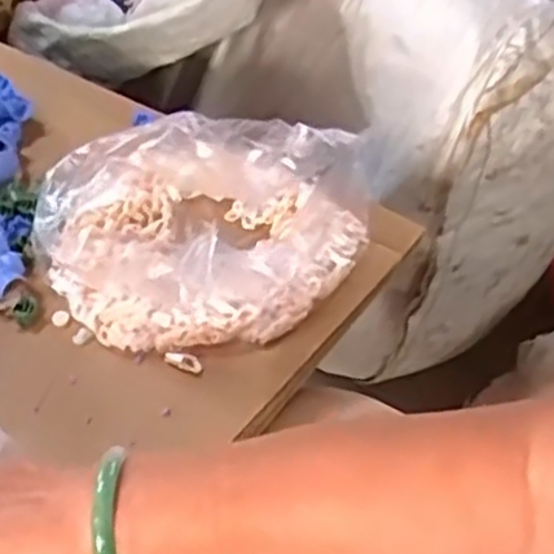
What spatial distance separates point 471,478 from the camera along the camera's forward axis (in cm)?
36.7

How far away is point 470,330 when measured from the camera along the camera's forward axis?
101.8 cm

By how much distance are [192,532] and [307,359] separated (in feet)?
0.69

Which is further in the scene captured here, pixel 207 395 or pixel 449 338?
pixel 449 338

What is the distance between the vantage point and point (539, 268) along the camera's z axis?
3.257 ft

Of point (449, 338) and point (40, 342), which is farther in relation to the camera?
point (449, 338)

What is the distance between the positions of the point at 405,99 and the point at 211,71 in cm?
27.5

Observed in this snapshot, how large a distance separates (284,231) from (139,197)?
116mm

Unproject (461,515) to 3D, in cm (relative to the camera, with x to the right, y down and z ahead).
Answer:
(7.9, 10.4, 36.8)

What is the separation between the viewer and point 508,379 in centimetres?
102.9

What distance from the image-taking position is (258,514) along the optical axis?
0.38 metres

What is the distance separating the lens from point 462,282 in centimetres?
92.5

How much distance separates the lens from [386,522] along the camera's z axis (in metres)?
0.37

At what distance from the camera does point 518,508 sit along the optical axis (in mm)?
364

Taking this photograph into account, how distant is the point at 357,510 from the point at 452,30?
502 millimetres

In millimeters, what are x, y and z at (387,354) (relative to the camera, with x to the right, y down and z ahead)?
(124, 91, 988)

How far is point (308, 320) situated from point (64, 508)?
250mm

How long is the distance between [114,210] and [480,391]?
0.59 metres

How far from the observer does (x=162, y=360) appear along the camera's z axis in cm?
55.4

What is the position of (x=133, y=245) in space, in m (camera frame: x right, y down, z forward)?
(-0.107, -0.023, 0.624)
